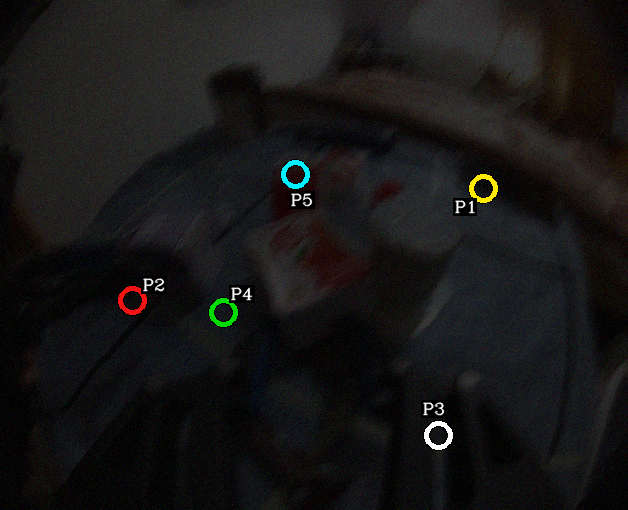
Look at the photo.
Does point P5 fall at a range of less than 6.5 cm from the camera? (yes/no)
no
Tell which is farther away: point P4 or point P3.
point P4
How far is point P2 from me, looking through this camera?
16.5 cm
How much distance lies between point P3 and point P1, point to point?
26.0 cm
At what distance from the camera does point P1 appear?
22.0 cm
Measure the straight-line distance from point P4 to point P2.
9.4 cm
